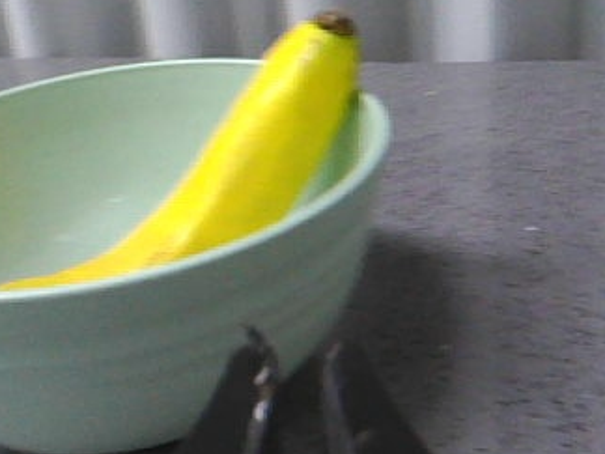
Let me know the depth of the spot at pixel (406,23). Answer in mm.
711 millimeters
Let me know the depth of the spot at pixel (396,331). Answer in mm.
374 millimeters
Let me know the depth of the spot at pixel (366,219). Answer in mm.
297 millimeters
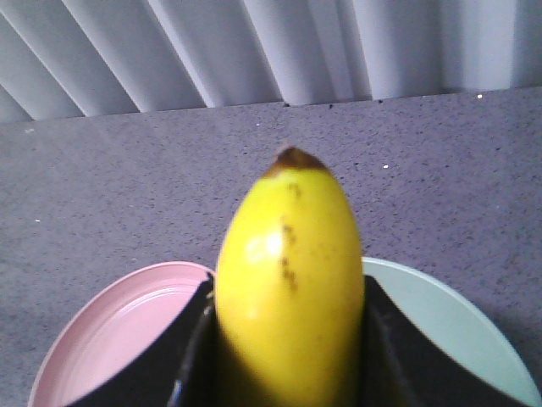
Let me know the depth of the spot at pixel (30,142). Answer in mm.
816 millimeters
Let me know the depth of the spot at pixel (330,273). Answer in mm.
91 millimeters
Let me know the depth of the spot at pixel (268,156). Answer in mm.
529 millimeters
